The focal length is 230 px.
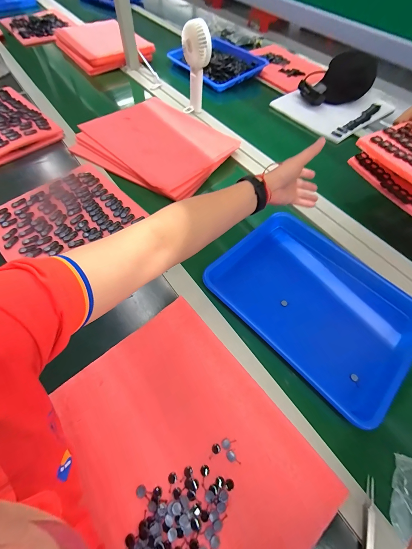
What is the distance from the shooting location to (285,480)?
29.1 cm

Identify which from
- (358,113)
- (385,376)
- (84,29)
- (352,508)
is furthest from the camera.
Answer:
(84,29)

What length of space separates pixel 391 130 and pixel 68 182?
2.255 ft

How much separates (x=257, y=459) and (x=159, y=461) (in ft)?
0.415

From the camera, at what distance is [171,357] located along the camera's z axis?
36.0 centimetres

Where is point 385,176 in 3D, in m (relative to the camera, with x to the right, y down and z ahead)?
(0.327, -0.179, 0.422)

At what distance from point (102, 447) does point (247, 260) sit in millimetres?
367

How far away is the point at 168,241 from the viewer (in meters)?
0.287

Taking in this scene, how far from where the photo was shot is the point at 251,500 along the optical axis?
0.920 ft

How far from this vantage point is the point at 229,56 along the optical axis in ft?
2.937

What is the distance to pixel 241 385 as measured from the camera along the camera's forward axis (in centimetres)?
33.8

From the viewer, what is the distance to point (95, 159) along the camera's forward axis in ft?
1.927

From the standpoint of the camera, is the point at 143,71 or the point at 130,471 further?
the point at 143,71

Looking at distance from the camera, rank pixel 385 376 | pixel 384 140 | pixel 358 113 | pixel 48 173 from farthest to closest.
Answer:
pixel 358 113, pixel 48 173, pixel 384 140, pixel 385 376

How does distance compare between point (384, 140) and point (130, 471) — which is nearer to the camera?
point (130, 471)

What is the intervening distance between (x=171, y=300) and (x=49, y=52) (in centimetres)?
172.0

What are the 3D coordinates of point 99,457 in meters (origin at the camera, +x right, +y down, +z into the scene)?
(-0.137, 0.234, 0.296)

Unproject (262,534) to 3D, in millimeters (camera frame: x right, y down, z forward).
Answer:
(66, 301, 268)

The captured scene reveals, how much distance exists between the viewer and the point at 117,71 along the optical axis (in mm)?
877

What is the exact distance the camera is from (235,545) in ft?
0.860

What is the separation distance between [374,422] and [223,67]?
112.6 cm

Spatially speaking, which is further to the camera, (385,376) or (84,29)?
(84,29)

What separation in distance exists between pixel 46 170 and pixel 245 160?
53.0 cm
